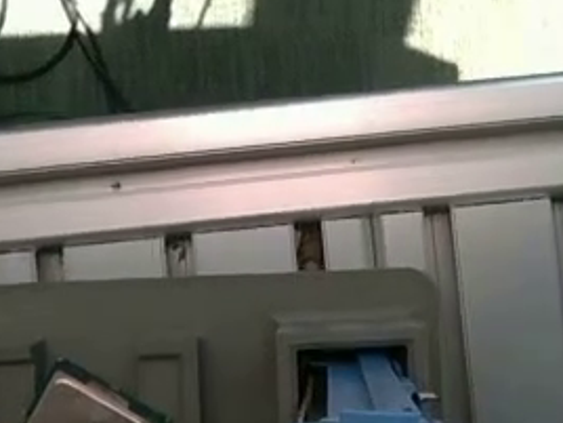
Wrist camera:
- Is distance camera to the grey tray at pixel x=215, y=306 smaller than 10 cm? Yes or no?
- no
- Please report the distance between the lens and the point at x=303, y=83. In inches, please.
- It's 43.4 in away.
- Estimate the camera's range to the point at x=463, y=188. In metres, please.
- The camera is 0.255 m from the point at x=463, y=188.
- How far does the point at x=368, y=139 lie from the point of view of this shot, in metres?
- That's 0.258 m.
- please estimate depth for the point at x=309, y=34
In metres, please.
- About 1.107 m.
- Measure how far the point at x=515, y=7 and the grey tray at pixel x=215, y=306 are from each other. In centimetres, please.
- That's roughly 89.1 cm.
